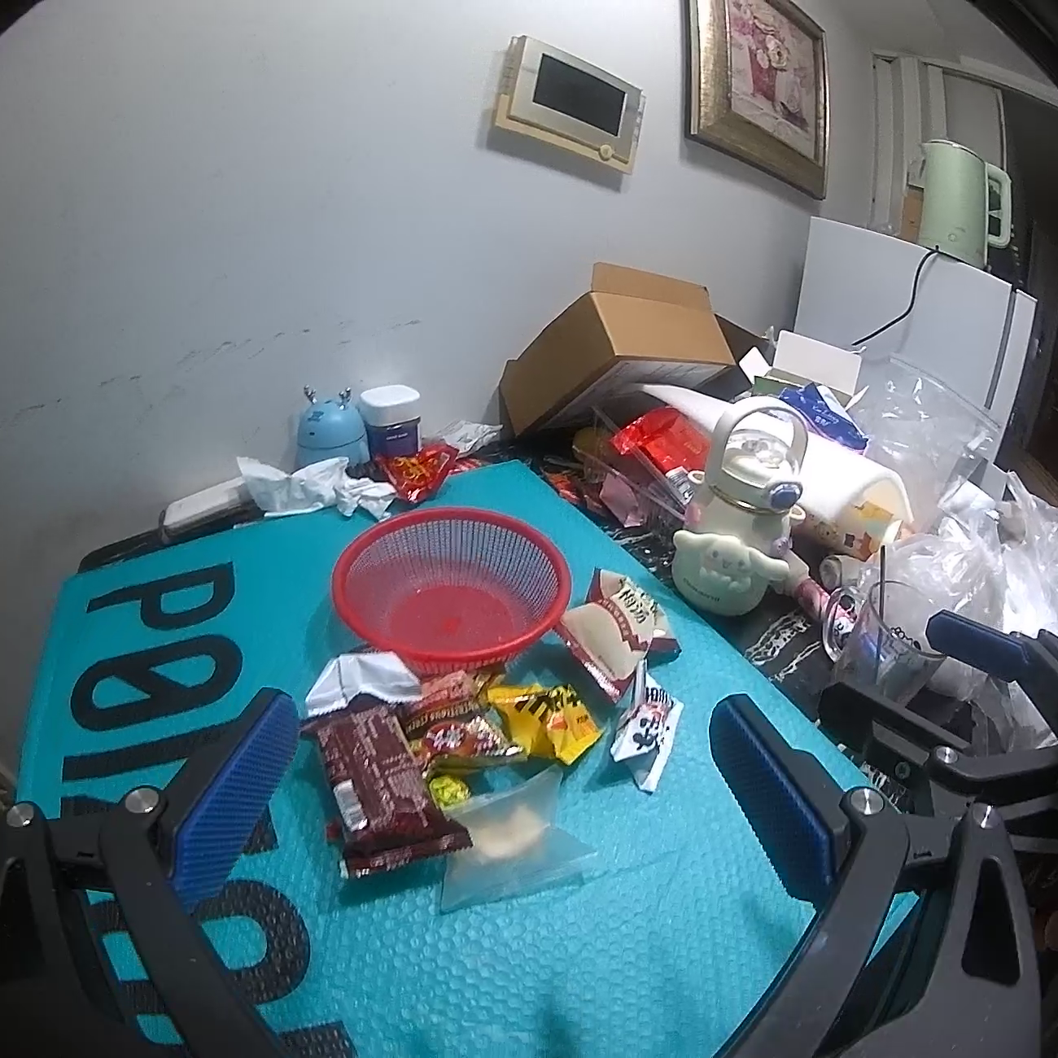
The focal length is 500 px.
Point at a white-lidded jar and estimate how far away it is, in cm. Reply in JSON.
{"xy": [390, 409], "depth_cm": 56.3}
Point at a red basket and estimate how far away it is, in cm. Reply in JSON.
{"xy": [449, 589], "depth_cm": 44.4}
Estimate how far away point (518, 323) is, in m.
0.653
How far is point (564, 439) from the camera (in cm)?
70.9
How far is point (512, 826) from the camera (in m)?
0.252
